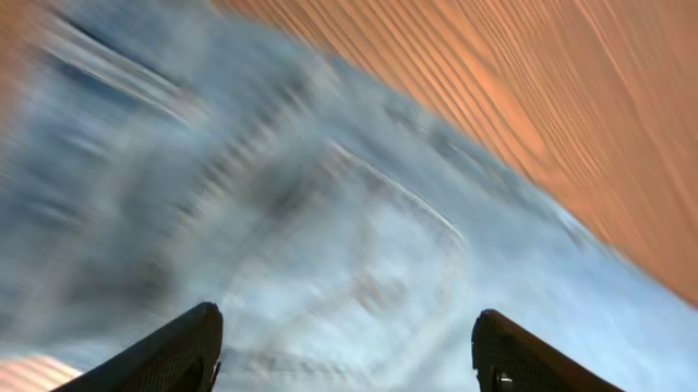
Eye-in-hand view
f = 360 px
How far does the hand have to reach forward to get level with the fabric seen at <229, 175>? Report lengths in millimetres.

117 millimetres

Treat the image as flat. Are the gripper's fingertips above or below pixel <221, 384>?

above

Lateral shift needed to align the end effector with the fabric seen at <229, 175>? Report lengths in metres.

left 0.069 metres

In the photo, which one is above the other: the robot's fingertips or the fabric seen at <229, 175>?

the fabric seen at <229, 175>

